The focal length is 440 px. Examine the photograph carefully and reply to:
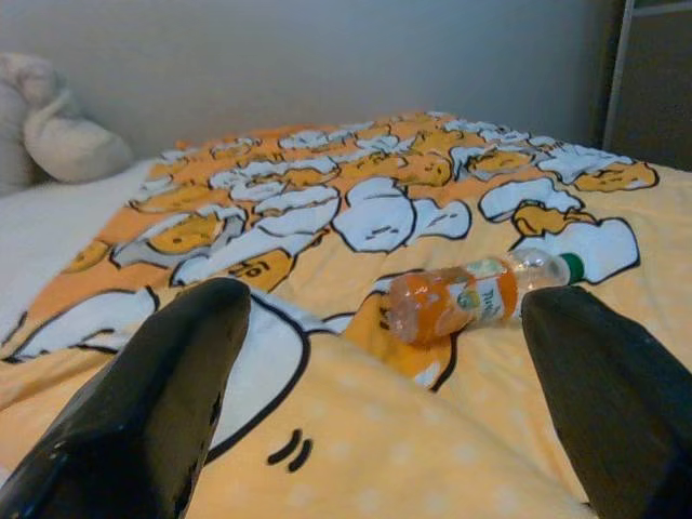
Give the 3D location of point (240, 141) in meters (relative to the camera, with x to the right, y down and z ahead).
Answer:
(-0.304, -0.326, 1.219)

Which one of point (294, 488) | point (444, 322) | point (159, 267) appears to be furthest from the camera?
point (159, 267)

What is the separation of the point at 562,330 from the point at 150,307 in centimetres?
45.2

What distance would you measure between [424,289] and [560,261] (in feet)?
0.493

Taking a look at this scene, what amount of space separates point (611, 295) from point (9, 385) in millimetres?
514

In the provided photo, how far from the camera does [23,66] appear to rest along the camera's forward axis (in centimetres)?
102.4

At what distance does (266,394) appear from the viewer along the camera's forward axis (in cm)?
25.6

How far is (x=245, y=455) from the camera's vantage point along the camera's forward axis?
0.226 m

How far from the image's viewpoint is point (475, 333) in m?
0.356

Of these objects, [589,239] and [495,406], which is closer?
[495,406]

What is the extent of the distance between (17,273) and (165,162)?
0.554 meters

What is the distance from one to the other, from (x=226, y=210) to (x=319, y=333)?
47.8 centimetres

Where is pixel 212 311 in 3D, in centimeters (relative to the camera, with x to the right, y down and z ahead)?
(-2.7, 1.0, 8.5)

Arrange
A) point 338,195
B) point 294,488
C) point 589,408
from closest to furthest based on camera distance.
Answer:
point 589,408 → point 294,488 → point 338,195

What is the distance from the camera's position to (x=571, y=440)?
0.082m

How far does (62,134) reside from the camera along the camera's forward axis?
1.053m

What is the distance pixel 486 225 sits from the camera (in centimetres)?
52.8

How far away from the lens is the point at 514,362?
1.069 ft

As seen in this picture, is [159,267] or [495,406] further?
[159,267]

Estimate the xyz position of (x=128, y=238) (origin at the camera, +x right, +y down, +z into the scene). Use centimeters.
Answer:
(-33.8, -3.1, 66.7)

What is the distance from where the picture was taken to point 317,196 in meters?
0.725

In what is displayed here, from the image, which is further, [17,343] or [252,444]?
[17,343]

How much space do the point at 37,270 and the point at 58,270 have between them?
4.2 cm
